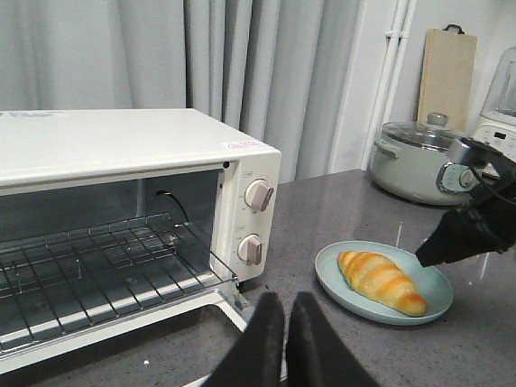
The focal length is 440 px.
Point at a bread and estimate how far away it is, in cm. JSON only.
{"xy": [370, 272], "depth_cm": 62.6}
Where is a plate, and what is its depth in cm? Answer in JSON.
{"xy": [431, 283], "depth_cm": 68.3}
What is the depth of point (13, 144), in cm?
41.0
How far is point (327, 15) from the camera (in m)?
0.917
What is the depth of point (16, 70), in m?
0.596
